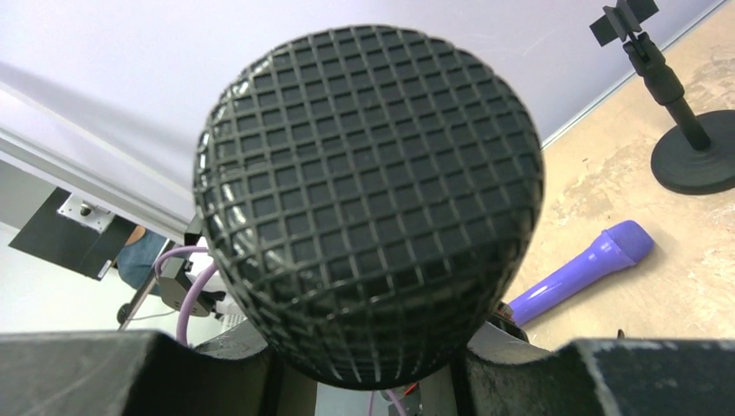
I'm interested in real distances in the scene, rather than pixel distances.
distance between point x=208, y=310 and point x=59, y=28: 20.1 in
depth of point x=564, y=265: 18.5 in
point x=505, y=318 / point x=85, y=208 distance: 46.5 in
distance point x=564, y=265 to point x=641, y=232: 3.6 in
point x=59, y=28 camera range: 22.9 in
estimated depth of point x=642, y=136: 20.3 in
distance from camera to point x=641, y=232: 16.4 in
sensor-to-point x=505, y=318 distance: 11.7 in
